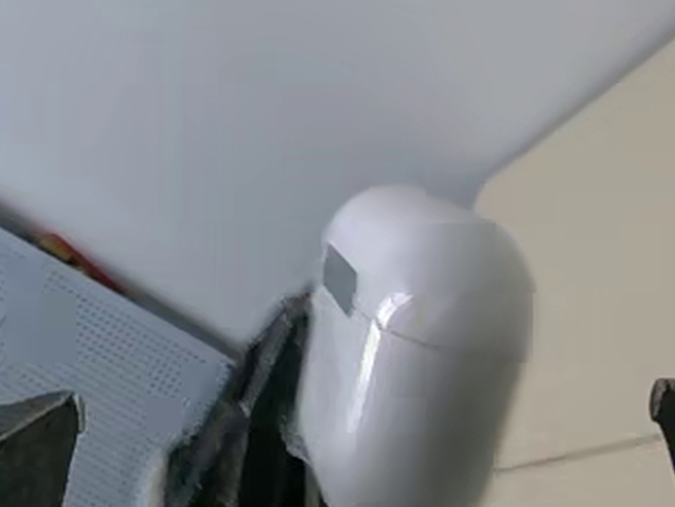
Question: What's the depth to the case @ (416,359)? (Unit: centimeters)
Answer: approximately 10 cm

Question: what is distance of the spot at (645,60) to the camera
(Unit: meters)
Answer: approximately 0.76 m

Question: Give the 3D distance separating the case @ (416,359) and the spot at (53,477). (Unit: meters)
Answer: approximately 0.04 m

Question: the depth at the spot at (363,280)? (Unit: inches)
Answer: approximately 4 in

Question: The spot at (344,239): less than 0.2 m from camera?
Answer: yes

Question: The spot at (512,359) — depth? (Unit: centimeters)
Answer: approximately 10 cm

